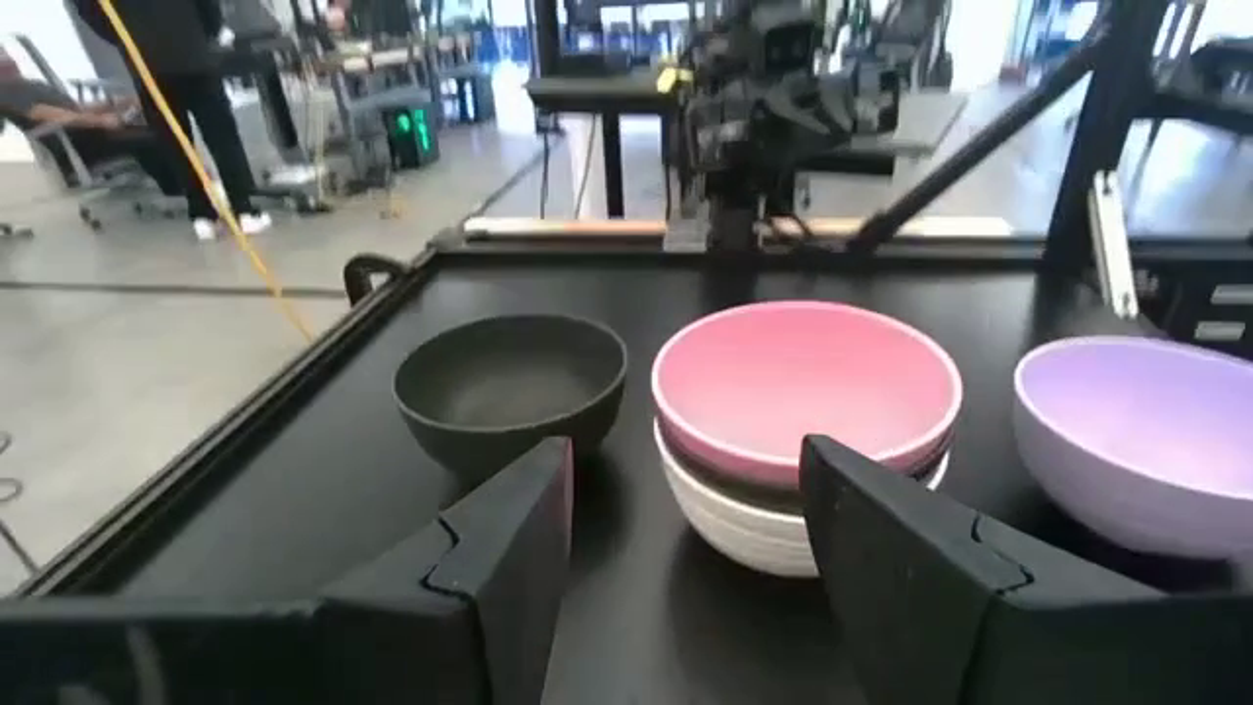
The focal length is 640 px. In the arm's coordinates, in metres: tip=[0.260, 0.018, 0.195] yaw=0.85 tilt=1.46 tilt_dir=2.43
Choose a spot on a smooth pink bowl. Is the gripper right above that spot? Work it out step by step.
Smooth pink bowl: pixel (780, 371)
Going straight down, the gripper lands: below the image
Error right in the image ≈ 0.076 m
Error up in the image ≈ 0.259 m
Image right, in the arm's axes = (cos(yaw), sin(yaw)) = (cos(0.85), sin(0.85)) = (0.660, 0.751)
Image up, in the arm's axes = (-sin(yaw), cos(yaw)) = (-0.751, 0.660)
Move = error right × image right + error up × image up = 0.076 × (0.660, 0.751) + 0.259 × (-0.751, 0.660) = (-0.144, 0.228) m
New position = tip + move = (0.260, 0.018) + (-0.144, 0.228) = (0.116, 0.246) m
Length of the move = √((-0.144)² + 0.228²) = 0.270 m
Lined up (within 0.02 m)? 0.270 ≥ 0.02, so no
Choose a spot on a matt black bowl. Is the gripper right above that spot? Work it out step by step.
Matt black bowl: pixel (511, 382)
Going straight down, the gripper lands: below the image
Error right in the image ≈ -0.107 m
Error up in the image ≈ 0.325 m
Image right, in the arm's axes = (cos(yaw), sin(yaw)) = (cos(0.85), sin(0.85)) = (0.660, 0.751)
Image up, in the arm's axes = (-sin(yaw), cos(yaw)) = (-0.751, 0.660)
Move = error right × image right + error up × image up = -0.107 × (0.660, 0.751) + 0.325 × (-0.751, 0.660) = (-0.315, 0.134) m
New position = tip + move = (0.260, 0.018) + (-0.315, 0.134) = (-0.055, 0.152) m
Length of the move = √((-0.315)² + 0.134²) = 0.342 m
Lined up (within 0.02 m)? 0.342 ≥ 0.02, so no
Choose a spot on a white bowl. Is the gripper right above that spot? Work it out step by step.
White bowl: pixel (758, 537)
Going straight down, the gripper lands: below the image
Error right in the image ≈ 0.042 m
Error up in the image ≈ 0.137 m
Image right, in the arm's axes = (cos(yaw), sin(yaw)) = (cos(0.85), sin(0.85)) = (0.660, 0.751)
Image up, in the arm's axes = (-sin(yaw), cos(yaw)) = (-0.751, 0.660)
Move = error right × image right + error up × image up = 0.042 × (0.660, 0.751) + 0.137 × (-0.751, 0.660) = (-0.075, 0.122) m
New position = tip + move = (0.260, 0.018) + (-0.075, 0.122) = (0.185, 0.140) m
Length of the move = √((-0.075)² + 0.122²) = 0.143 m
Lined up (within 0.02 m)? 0.143 ≥ 0.02, so no
